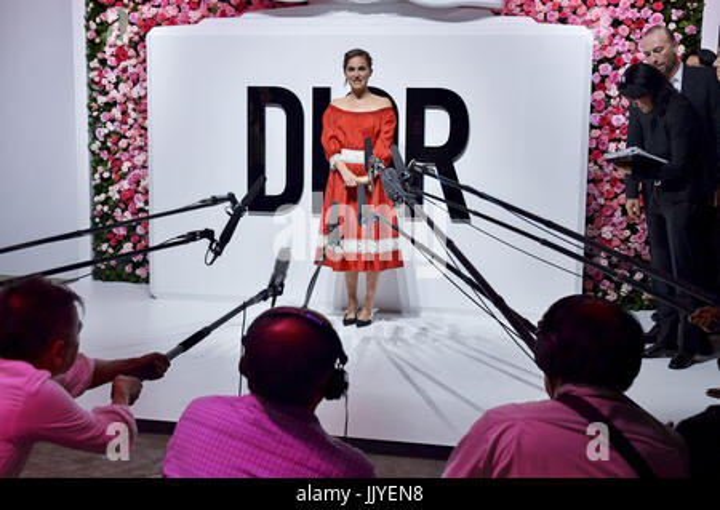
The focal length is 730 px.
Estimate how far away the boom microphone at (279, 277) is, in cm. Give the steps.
Opposite edges: (287, 247), (271, 307)
Real span across the line of sight ≈ 19.9 cm
Span in pixels = √((287 − 271)² + (307 − 247)²) = 62 px
Depth = focal length × real span ÷ span in pixels = 730 × 19.9 ÷ 62 = 234.3 cm
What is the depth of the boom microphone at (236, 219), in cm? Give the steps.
Opposite edges: (263, 175), (205, 262)
Real span across the line of sight ≈ 33.3 cm
Span in pixels = √((263 − 205)² + (262 − 175)²) = 105 px
Depth = focal length × real span ÷ span in pixels = 730 × 33.3 ÷ 105 = 231.5 cm
